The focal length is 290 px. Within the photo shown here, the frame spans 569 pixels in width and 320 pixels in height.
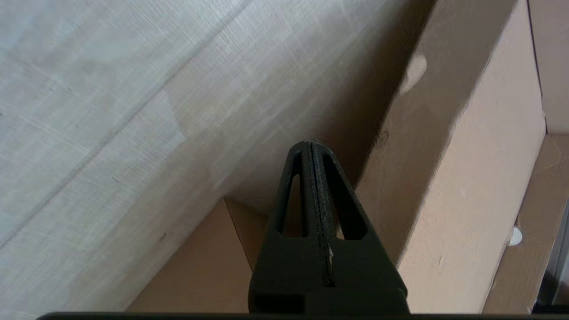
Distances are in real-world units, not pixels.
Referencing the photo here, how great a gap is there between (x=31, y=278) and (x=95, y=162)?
93 mm

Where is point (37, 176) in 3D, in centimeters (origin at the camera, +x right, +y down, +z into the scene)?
(-13.6, 0.8, 15.7)

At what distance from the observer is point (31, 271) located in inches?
7.20

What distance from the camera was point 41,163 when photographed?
6.11 inches

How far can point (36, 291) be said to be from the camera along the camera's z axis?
0.190 metres

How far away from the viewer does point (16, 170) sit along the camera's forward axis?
0.494 ft

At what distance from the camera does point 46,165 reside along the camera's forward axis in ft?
0.514

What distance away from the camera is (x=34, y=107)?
143mm

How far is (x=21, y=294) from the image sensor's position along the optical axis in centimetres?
18.6

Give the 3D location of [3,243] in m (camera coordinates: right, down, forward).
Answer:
(-0.164, 0.047, 0.167)

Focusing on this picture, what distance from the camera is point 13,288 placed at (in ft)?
0.594

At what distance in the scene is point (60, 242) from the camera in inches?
7.23

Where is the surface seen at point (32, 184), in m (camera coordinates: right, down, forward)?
(-0.140, 0.012, 0.158)
